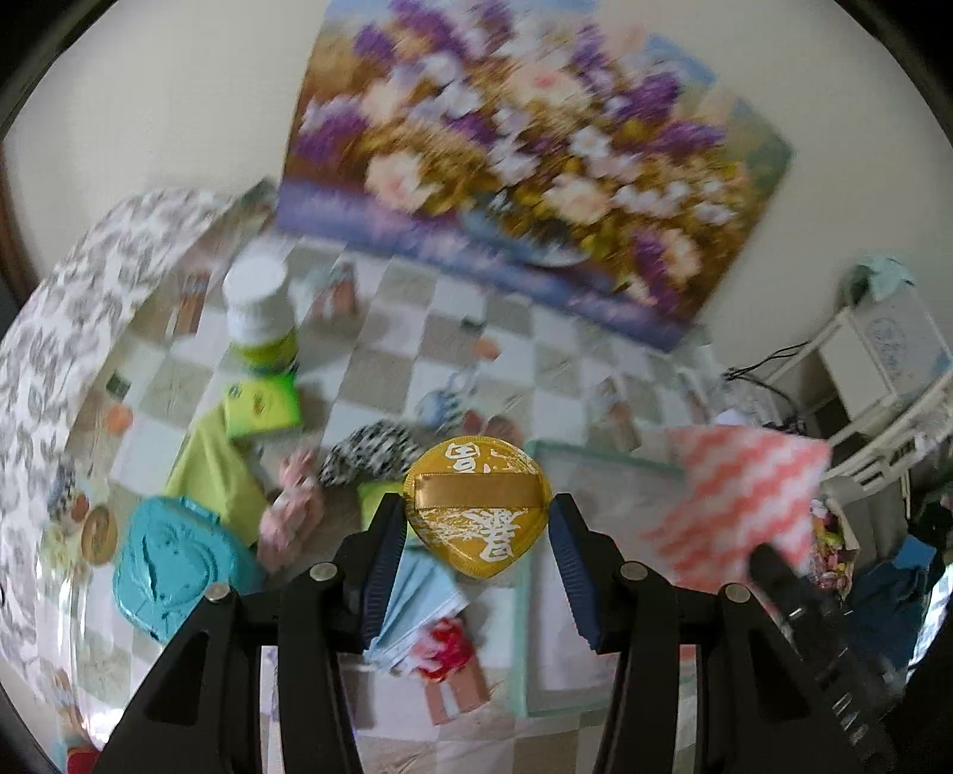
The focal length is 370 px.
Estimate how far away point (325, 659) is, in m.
0.05
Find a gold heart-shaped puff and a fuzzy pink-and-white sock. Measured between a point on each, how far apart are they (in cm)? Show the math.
Gold heart-shaped puff: pixel (477, 506), depth ≈ 12.1 cm
Fuzzy pink-and-white sock: pixel (745, 501), depth ≈ 12.4 cm
Offset across the image ≈ 11.7 cm
Depth offset = 12.4 - 12.1 = 0.3 cm
Straight-line distance = √(offset across the image² + depth offset²) = √(11.7² + 0.3²) = 11.7 cm
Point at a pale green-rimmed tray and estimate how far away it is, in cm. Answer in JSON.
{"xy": [596, 459], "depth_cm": 33.9}
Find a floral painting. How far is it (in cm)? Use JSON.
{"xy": [525, 155], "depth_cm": 32.9}
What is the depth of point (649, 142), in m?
0.30
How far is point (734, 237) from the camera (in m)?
0.36
